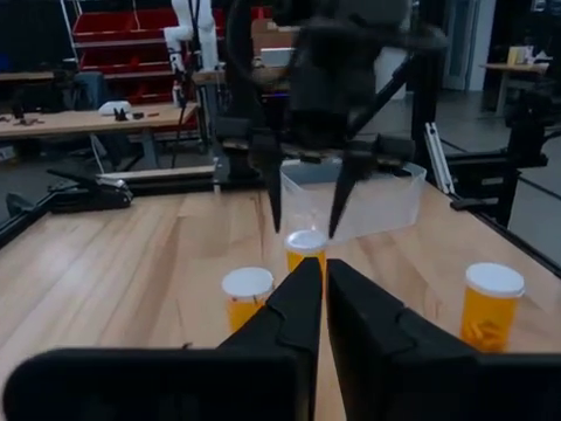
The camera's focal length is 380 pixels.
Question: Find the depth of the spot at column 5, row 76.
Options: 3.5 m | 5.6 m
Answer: 3.5 m

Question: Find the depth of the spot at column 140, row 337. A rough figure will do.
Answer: 0.4 m

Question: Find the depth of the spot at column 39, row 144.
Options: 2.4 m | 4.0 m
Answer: 4.0 m

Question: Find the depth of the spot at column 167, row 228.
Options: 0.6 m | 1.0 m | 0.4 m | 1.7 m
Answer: 0.6 m

